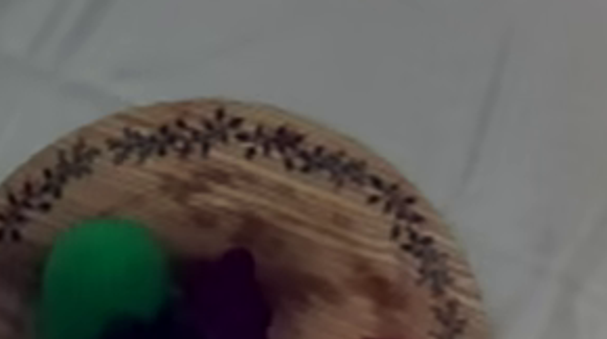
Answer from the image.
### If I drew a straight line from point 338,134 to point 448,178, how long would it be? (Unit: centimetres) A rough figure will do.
7 centimetres.

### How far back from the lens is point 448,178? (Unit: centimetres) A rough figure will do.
47 centimetres.

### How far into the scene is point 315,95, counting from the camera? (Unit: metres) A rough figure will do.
0.47 metres.

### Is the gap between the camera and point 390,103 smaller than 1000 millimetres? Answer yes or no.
Yes.

